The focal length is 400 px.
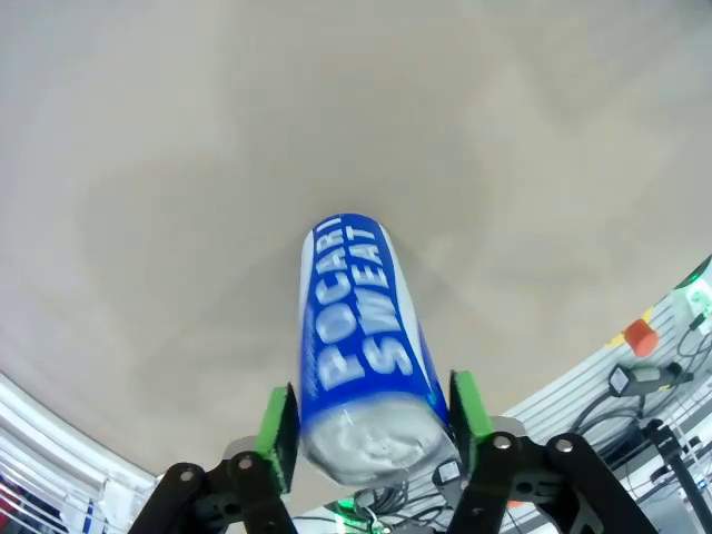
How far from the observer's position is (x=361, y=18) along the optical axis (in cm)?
16.5

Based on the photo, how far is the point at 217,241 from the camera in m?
0.221

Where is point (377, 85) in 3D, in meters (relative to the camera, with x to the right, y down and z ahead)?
(0.007, -0.102, 0.185)

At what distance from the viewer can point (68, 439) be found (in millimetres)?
300

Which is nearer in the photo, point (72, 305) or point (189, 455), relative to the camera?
point (72, 305)

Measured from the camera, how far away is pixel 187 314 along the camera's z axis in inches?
9.67

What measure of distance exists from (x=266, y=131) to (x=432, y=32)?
3.88 inches

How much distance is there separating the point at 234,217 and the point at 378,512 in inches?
22.74

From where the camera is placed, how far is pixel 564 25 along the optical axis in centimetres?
17.0

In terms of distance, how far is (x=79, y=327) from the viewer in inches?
9.49

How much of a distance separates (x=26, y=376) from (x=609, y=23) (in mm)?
510

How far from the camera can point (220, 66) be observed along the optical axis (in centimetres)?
16.9

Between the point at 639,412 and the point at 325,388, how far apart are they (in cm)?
78.7

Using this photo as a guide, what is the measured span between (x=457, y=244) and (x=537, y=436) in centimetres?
53.1

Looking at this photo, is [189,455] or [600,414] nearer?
[189,455]

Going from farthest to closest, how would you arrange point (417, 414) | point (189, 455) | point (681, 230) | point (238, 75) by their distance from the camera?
point (189, 455) → point (681, 230) → point (238, 75) → point (417, 414)

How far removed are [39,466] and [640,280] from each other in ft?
2.123

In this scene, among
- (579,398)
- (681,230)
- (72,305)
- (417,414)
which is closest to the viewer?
(417,414)

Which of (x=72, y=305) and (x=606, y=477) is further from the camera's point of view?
(x=72, y=305)

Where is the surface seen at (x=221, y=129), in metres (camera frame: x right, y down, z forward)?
(-0.073, -0.081, 0.187)

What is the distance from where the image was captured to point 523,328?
286 millimetres

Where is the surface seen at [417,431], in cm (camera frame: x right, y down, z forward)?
(1.7, 4.5, 11.9)

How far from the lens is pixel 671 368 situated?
0.573m
